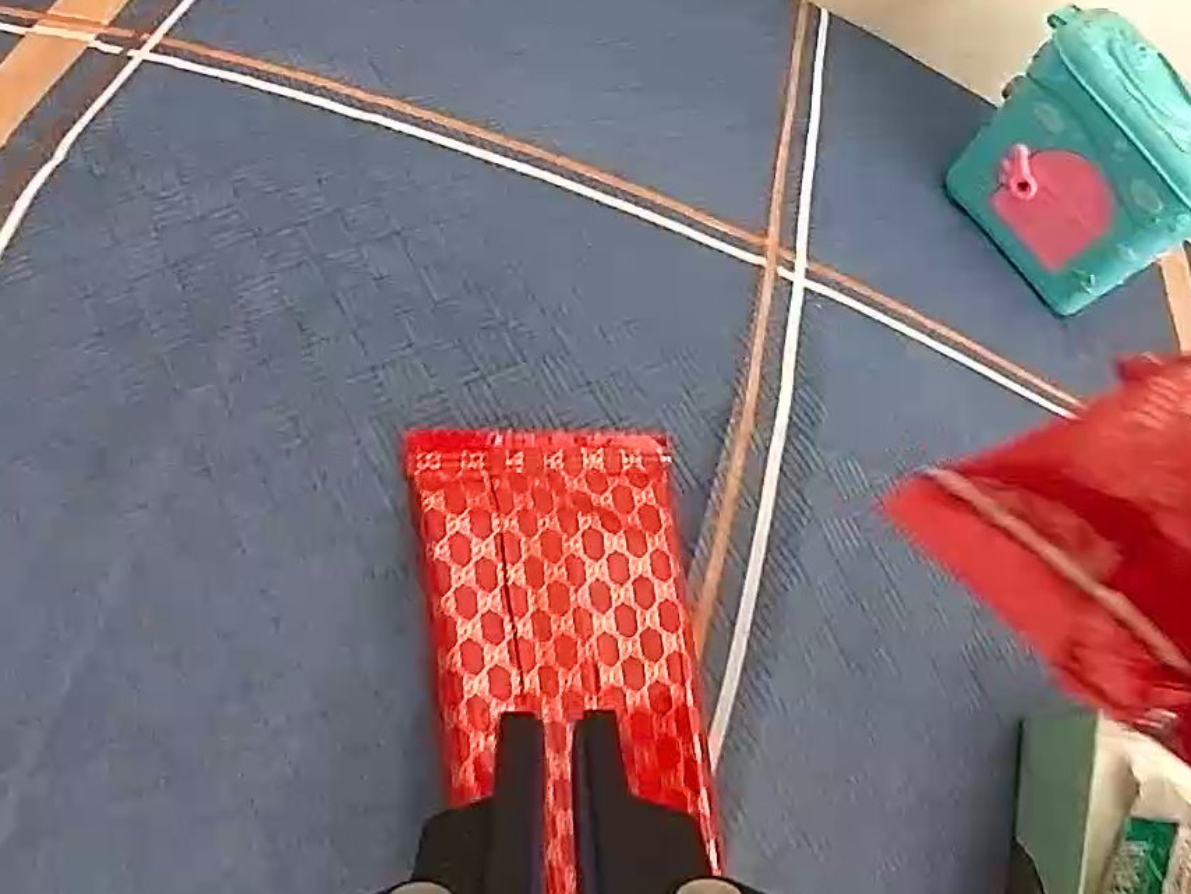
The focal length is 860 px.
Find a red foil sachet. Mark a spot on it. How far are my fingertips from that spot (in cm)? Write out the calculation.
Where the fingertips would meet: at (542, 737), depth ≈ 13.1 cm
Red foil sachet: at (551, 537), depth ≈ 18.6 cm
Forward = object depth - fingertip depth = 18.6 - 13.1 = 5.5 cm
Right of the fingertips ≈ 0.2 cm
Down from the fingertips ≈ -3.0 cm
Straight-line distance = sqrt(forward^2 + right^2 + down^2) = sqrt(5.5^2 + 0.2^2 + (-3.0)^2) = 6.3 cm
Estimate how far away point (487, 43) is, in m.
0.237
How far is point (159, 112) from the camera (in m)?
0.200
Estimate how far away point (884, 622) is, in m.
0.206
